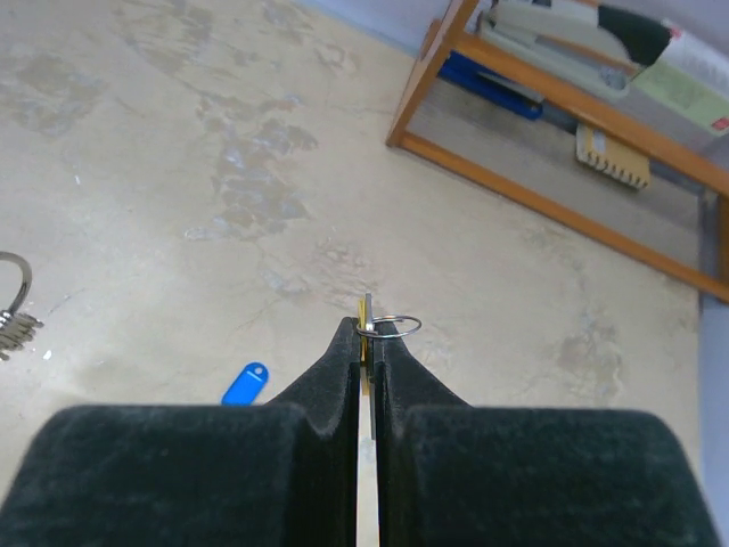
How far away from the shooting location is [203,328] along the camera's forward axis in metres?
0.39

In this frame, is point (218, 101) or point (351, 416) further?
point (218, 101)

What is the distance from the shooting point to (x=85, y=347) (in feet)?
1.17

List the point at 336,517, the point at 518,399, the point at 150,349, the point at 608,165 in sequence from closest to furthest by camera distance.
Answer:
the point at 336,517
the point at 150,349
the point at 518,399
the point at 608,165

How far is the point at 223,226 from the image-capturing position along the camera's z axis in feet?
1.38

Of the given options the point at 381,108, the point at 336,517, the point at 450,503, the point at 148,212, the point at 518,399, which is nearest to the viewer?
the point at 450,503

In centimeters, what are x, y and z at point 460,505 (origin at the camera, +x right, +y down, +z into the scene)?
(0.6, 1.5, 3.0)

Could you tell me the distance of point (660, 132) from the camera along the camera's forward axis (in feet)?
1.35

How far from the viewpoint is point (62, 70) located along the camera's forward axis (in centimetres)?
42.9

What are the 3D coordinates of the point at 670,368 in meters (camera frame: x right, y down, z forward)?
(0.341, 0.102, 0.506)

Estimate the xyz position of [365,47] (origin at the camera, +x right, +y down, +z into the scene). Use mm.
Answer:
(-9, -285, 546)

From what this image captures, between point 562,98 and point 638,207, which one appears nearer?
point 562,98

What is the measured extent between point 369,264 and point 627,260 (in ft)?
1.08

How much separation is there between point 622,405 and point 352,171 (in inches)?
15.01

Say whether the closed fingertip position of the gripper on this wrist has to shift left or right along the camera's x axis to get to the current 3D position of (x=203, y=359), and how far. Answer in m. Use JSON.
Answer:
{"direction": "left", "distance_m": 0.142}

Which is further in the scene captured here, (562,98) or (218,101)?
(218,101)

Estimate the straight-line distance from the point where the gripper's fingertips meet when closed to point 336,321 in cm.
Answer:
27.3

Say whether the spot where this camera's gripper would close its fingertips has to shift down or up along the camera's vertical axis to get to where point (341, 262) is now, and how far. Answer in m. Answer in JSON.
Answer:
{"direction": "up", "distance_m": 0.032}

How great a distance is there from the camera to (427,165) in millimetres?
509

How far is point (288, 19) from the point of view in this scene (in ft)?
1.73

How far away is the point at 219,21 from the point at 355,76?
6.48 inches

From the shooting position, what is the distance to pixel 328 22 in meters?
0.54

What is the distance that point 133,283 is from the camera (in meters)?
0.38

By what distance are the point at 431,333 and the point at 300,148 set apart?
235 millimetres

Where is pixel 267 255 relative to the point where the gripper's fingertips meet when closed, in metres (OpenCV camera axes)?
(-0.098, -0.038, 0.273)

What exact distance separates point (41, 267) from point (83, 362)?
0.294 ft

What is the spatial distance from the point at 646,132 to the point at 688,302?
261 millimetres
